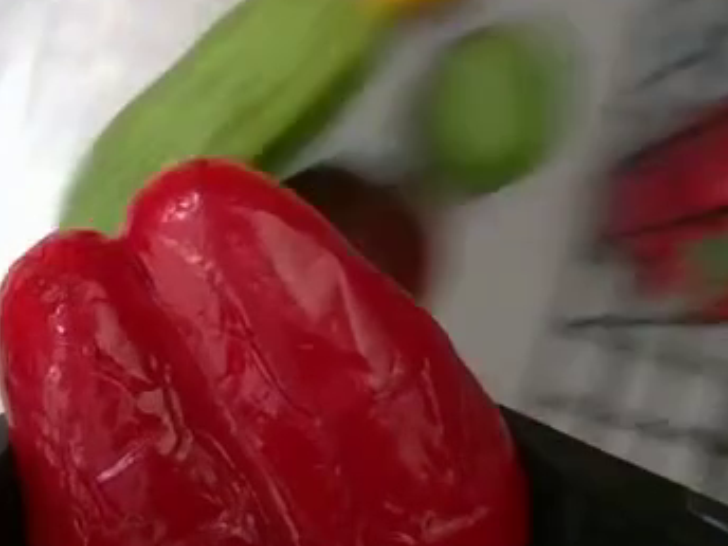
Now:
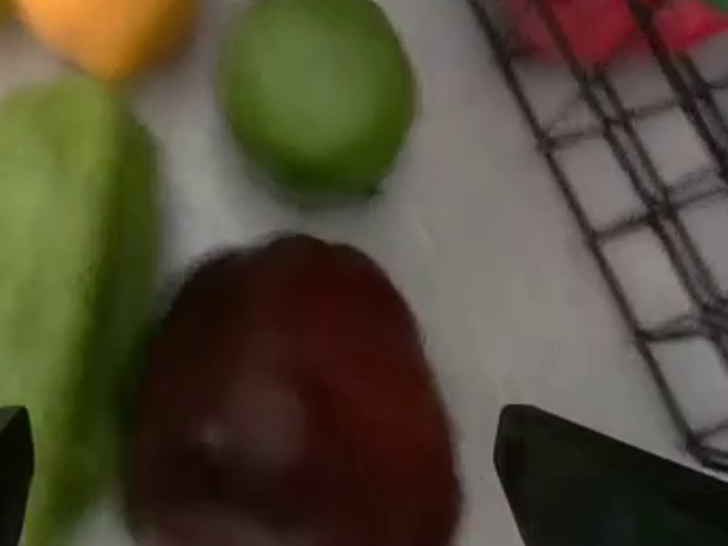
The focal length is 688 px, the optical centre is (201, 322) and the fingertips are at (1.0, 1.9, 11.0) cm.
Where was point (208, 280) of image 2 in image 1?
[323, 181]
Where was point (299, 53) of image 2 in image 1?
[487, 93]
